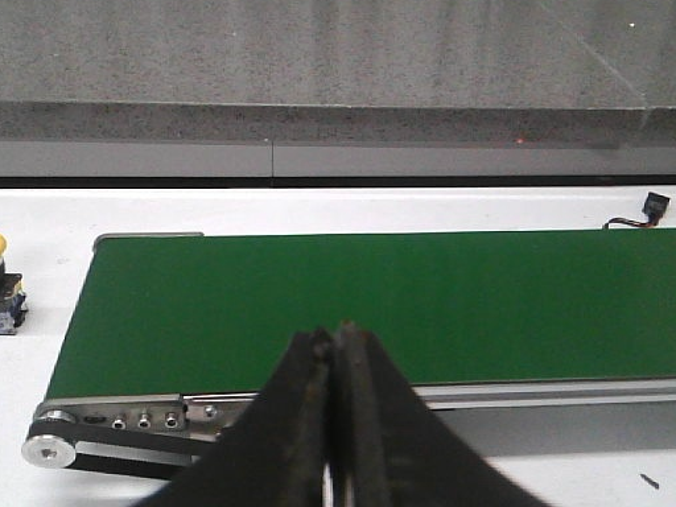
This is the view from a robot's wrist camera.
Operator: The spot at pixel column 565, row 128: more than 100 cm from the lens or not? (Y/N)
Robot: N.
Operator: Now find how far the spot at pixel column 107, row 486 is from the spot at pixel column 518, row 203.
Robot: 46.6 cm.
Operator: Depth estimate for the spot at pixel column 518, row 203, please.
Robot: 67.4 cm.
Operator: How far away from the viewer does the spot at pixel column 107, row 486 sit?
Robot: 40.3 cm.
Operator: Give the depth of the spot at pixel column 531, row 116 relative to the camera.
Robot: 64.6 cm.
